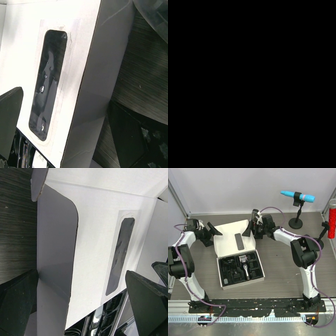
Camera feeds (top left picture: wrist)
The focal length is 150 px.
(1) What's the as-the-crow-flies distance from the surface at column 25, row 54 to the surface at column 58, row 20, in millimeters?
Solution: 87 millimeters
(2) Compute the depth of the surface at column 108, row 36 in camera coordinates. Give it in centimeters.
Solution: 14.0 centimeters
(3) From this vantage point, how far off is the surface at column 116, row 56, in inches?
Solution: 5.9 inches
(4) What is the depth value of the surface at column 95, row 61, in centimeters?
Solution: 14.2 centimeters
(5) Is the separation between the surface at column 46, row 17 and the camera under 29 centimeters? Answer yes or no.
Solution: yes
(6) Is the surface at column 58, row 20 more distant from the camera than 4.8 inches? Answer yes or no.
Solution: yes
